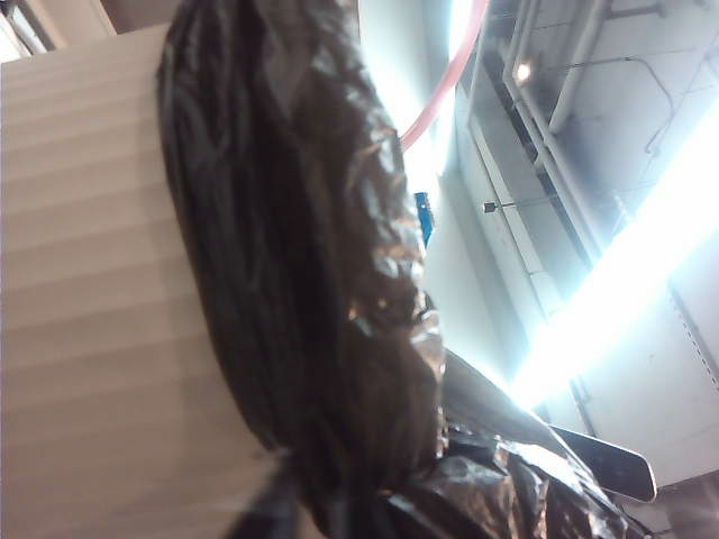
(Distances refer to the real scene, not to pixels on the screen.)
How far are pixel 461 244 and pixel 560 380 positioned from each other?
205.0 centimetres

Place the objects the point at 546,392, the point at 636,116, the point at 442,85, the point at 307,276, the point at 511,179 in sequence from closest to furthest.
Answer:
the point at 307,276 → the point at 442,85 → the point at 636,116 → the point at 546,392 → the point at 511,179

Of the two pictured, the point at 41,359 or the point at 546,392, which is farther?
the point at 546,392

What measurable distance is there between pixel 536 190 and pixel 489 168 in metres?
0.620

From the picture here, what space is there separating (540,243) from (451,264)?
1148 millimetres

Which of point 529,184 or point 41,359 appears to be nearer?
point 41,359

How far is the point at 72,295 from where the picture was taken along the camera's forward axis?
130mm

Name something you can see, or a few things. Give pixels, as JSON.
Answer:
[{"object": "black garbage bag", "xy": [305, 258]}, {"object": "thin dusty-pink hoop", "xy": [440, 93]}]

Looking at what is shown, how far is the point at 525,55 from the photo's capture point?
510.2 centimetres

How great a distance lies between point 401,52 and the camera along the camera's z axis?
5754 millimetres

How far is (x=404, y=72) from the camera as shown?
5889 mm

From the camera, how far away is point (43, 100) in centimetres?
14.7

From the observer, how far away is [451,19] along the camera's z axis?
543.4 cm

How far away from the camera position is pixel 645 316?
10.240 feet

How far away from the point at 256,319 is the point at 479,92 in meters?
6.282

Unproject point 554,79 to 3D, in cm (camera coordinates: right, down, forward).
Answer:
(173.5, -180.0, 479.8)

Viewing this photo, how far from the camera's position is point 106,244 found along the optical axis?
131 millimetres

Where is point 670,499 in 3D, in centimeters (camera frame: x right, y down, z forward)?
(205.0, 155.4, 347.9)
